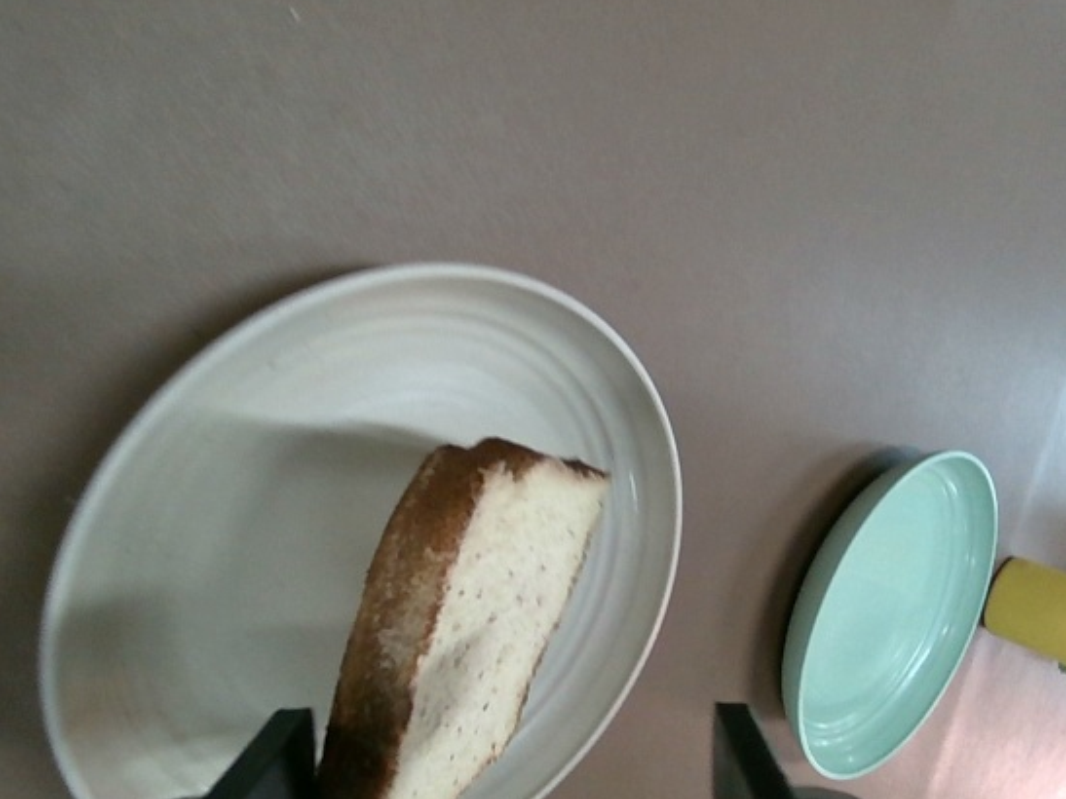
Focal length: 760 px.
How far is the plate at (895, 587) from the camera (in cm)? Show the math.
Real span ≈ 19.1 cm
Edge pixels: (813, 765), (961, 452)
Apparent span = √((961 - 813)² + (765 - 452)²) = 346 px
Distance = focal length · real span / apparent span = 760 · 19.1 / 346 = 42.0 cm
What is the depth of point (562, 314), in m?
0.23
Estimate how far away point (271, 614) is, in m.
0.20
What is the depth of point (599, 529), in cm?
27.7
